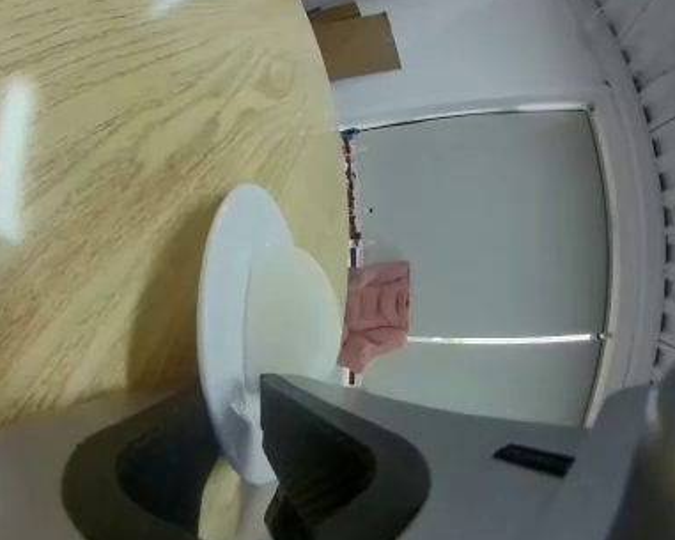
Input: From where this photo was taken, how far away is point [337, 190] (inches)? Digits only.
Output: 15.2
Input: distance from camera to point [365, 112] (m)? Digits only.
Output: 1.921
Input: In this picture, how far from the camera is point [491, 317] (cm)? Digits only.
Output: 205.0
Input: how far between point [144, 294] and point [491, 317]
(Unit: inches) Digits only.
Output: 92.9
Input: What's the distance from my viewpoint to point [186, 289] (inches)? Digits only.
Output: 3.7
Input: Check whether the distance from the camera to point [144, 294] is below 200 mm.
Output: Yes.
